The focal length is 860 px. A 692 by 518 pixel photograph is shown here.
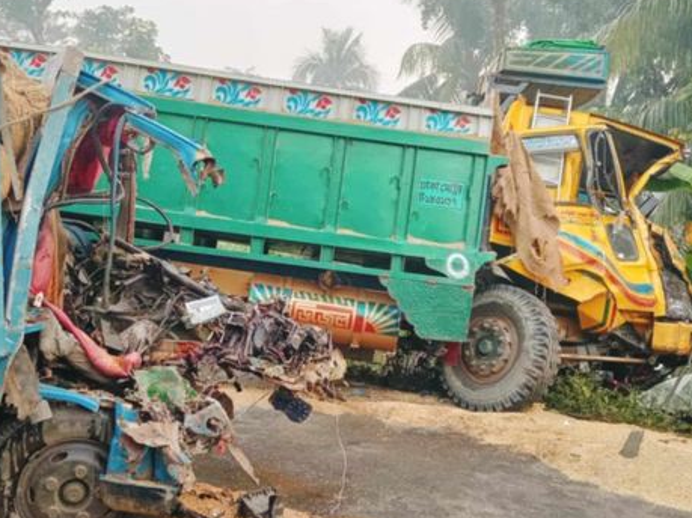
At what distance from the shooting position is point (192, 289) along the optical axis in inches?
187

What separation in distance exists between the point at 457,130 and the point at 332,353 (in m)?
3.75

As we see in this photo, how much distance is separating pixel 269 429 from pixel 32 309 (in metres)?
3.27

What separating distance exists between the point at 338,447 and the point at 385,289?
2067 millimetres

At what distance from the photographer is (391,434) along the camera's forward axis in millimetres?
7008

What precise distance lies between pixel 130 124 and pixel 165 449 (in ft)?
5.07

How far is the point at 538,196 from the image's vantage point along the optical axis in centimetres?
823

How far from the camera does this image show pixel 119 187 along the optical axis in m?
4.68

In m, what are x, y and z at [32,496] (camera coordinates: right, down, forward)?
(-1.33, 1.01, 3.62)

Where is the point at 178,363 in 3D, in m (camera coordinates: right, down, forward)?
(-0.84, 0.52, 4.29)

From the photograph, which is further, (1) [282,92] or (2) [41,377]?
(1) [282,92]

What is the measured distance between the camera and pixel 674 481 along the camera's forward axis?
20.0ft

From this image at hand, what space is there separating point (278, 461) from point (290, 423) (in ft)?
3.58

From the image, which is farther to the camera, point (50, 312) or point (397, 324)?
point (397, 324)

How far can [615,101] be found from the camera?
19.4 metres

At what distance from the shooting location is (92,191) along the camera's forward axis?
175 inches

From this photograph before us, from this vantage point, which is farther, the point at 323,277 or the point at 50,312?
the point at 323,277

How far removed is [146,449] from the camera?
3.69 meters

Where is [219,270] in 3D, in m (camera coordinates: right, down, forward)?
(-1.19, 0.11, 8.06)

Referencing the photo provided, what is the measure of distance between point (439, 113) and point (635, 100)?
12114 mm

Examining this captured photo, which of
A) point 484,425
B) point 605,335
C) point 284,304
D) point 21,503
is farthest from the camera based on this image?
point 605,335

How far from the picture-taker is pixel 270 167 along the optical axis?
26.1 ft

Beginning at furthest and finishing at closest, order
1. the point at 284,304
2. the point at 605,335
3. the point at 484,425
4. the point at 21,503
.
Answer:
the point at 605,335 > the point at 484,425 > the point at 284,304 > the point at 21,503
